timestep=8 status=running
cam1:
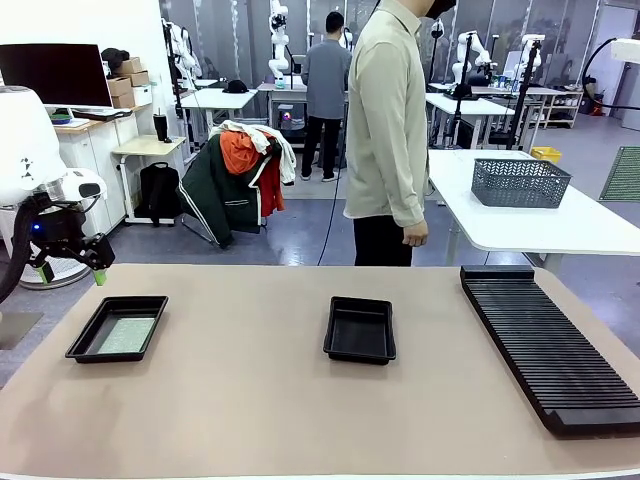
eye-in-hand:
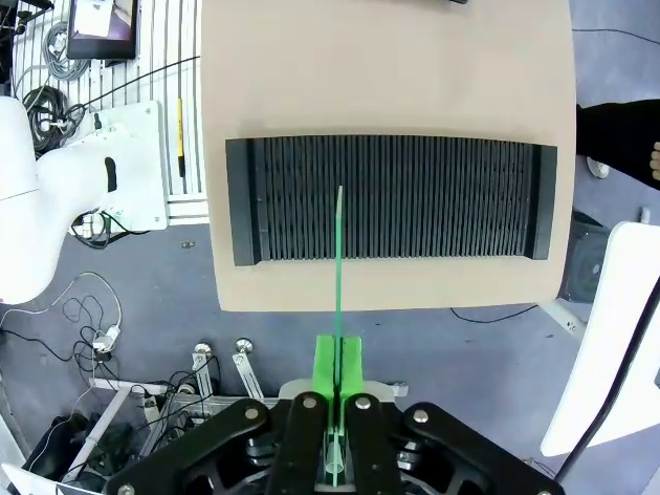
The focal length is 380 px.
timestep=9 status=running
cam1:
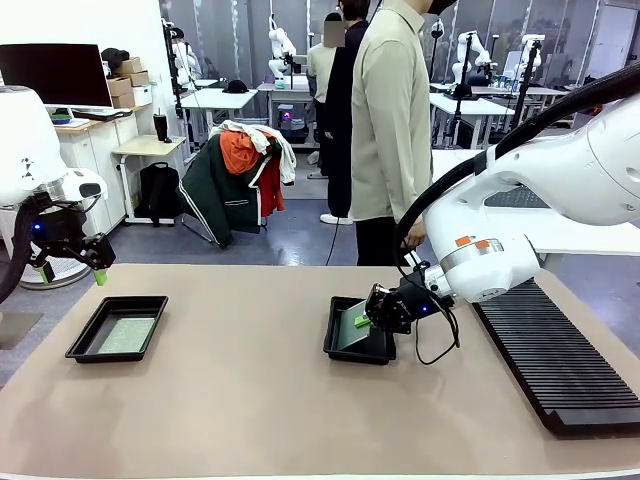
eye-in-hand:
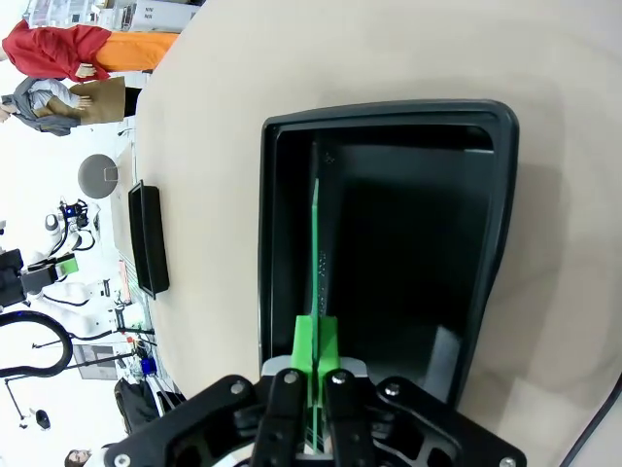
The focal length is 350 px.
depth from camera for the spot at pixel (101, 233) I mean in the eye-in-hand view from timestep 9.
2.38 metres.
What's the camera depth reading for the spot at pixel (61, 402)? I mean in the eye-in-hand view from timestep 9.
2.17 metres.
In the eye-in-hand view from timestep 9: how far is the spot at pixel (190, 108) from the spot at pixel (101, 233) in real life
2.50 metres.
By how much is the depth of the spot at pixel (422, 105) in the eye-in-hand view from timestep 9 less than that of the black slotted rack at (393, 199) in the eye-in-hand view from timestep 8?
0.42 metres.
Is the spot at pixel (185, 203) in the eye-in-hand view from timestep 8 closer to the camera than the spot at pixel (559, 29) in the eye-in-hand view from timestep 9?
No.
